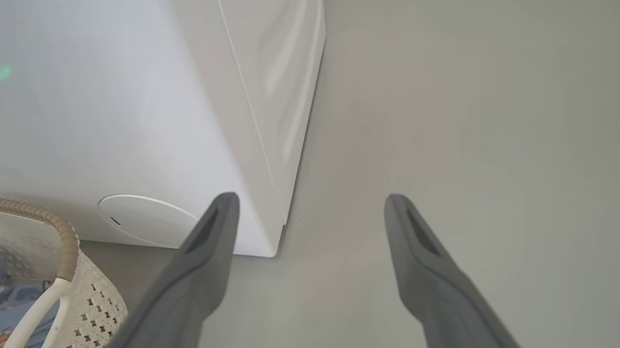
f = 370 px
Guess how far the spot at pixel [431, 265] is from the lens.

Around 79 mm.

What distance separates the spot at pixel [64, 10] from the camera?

Around 161 mm.

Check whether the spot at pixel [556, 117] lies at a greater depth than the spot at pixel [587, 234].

Yes.

